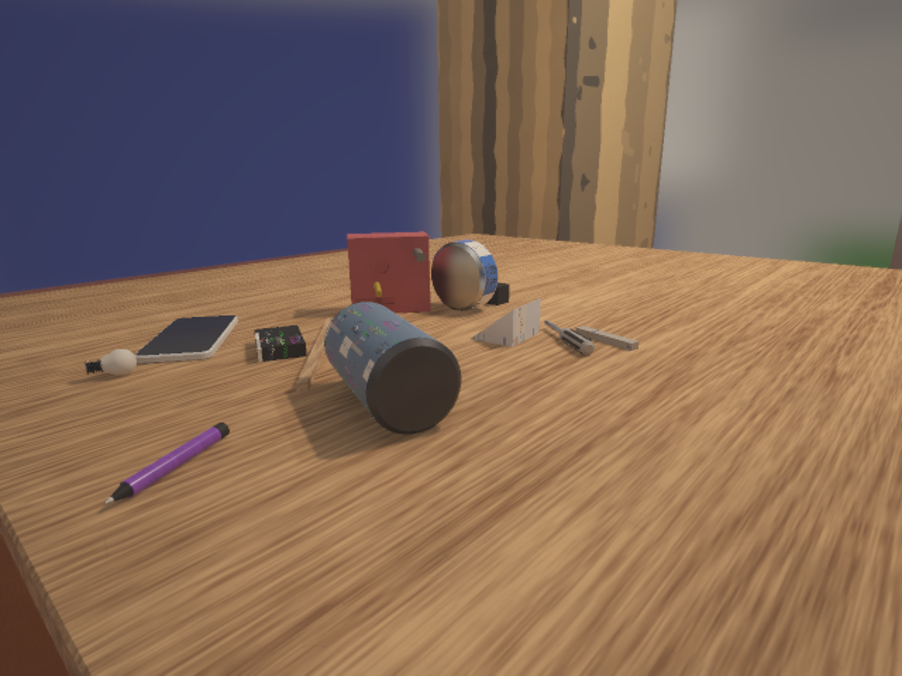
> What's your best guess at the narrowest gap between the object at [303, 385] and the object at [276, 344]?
6 mm
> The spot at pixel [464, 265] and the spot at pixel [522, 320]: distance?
138 mm
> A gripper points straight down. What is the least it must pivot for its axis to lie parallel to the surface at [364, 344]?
45°
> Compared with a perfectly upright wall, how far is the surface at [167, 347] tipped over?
89°
